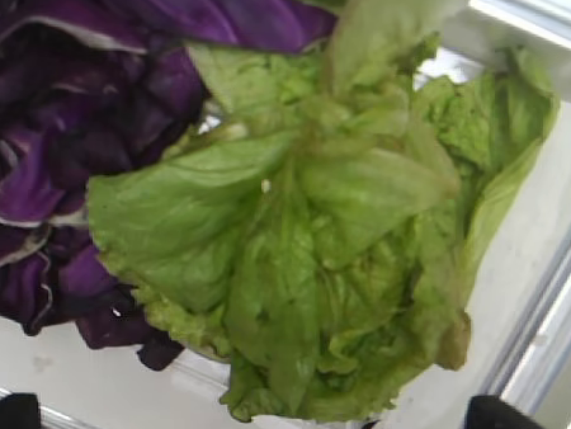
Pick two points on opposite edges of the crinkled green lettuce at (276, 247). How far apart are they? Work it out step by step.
Actual size ≈ 10.8 cm
Edges: (175, 337), (464, 84)
Size in the image = √((464 − 175)² + (337 − 84)²) = 384 px
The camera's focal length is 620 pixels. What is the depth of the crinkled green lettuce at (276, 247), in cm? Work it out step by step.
Depth = focal length × actual size / size in the image = 620 × 10.8 / 384 = 17.4 cm
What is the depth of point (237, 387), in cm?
18.1
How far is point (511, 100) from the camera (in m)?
0.164
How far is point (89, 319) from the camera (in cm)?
19.1
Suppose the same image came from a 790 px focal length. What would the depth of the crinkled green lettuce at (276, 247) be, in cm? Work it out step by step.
Depth = focal length × actual size / size in the image = 790 × 10.8 / 384 = 22.2 cm
